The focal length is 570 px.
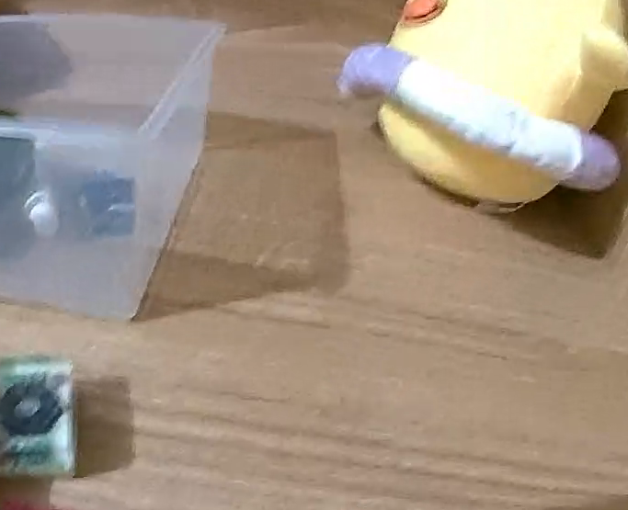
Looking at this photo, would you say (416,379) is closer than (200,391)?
No

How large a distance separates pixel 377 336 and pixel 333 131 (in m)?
0.196

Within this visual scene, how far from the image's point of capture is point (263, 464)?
0.155 metres

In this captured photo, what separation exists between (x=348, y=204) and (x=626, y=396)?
0.538 feet

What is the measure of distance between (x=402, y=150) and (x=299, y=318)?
142 mm

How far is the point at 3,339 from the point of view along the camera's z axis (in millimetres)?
172

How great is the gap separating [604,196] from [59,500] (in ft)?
1.101

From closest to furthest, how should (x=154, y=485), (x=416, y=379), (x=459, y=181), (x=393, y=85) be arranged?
(x=154, y=485) < (x=416, y=379) < (x=393, y=85) < (x=459, y=181)

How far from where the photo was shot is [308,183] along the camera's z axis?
305 mm

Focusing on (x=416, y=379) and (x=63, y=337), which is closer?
(x=63, y=337)

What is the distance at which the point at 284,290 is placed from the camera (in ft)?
0.731

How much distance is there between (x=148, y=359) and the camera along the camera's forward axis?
0.585 feet

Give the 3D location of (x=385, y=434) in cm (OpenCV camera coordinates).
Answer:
(2.4, 5.5, 17.5)

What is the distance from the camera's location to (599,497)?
0.566 ft

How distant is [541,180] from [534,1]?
0.300 ft

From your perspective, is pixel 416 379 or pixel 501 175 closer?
pixel 416 379

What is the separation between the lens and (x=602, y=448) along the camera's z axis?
19.2cm

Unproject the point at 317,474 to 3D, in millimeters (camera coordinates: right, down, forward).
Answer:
(3, 62, 156)

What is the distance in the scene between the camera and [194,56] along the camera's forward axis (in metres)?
0.216

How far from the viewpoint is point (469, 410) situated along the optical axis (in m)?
0.192

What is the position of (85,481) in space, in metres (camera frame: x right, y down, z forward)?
(-0.061, 0.061, 0.135)

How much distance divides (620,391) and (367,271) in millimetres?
127

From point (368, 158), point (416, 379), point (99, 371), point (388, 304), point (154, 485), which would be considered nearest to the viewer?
point (154, 485)
